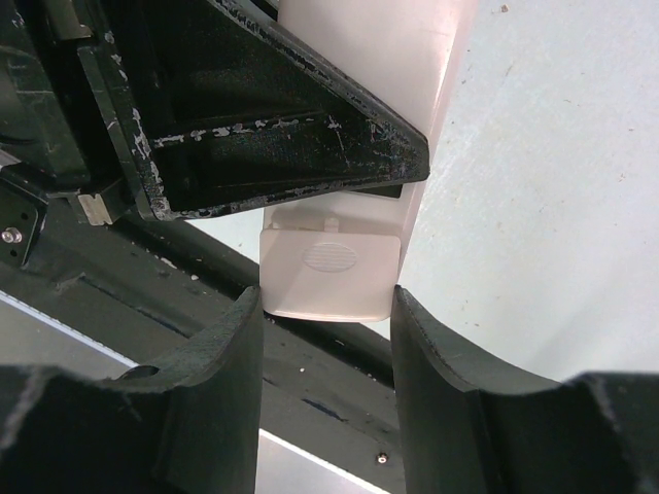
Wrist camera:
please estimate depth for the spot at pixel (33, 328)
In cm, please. roughly 38.8 cm
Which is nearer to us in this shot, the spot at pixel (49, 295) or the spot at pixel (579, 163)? the spot at pixel (579, 163)
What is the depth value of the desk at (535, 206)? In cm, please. roughly 29.9 cm
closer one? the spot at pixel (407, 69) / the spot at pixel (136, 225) the spot at pixel (407, 69)
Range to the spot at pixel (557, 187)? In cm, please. roughly 29.2 cm
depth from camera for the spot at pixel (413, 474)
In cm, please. roughly 10.2 cm
